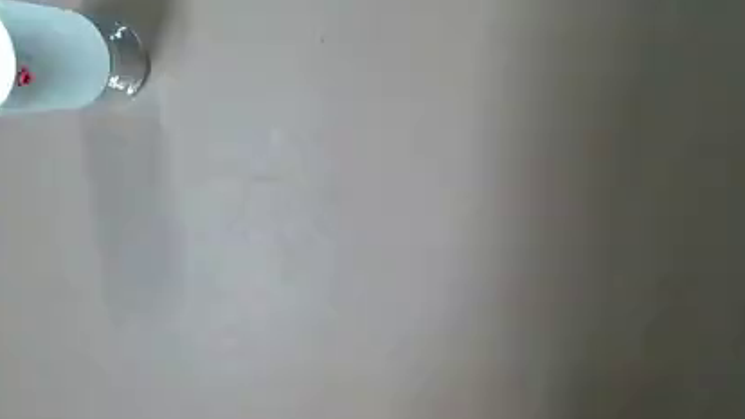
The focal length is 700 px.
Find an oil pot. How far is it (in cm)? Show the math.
Position in the image: (8, 51)
Endpoints: (21, 2), (21, 112)
Apparent span = 112 - 2 = 110 px
Real span: about 5.7 cm
Depth = focal length * real span / apparent span = 700 * 5.7 / 110 = 36.3 cm
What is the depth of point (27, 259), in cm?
55.4
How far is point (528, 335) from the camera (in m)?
0.558
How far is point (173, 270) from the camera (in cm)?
55.3
